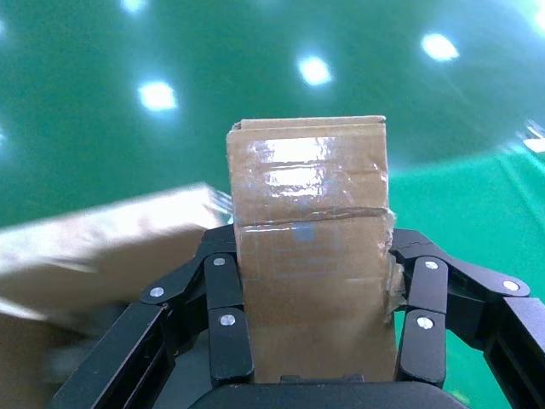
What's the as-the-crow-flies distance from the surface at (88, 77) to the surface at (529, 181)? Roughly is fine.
82 cm
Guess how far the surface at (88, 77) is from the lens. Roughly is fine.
69 cm
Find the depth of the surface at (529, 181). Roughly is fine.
65 cm
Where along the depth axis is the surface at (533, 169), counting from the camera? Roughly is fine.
66 cm
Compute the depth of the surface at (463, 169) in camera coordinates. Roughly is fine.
65 cm
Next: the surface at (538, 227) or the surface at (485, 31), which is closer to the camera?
The surface at (538, 227)
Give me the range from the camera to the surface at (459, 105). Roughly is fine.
70 cm
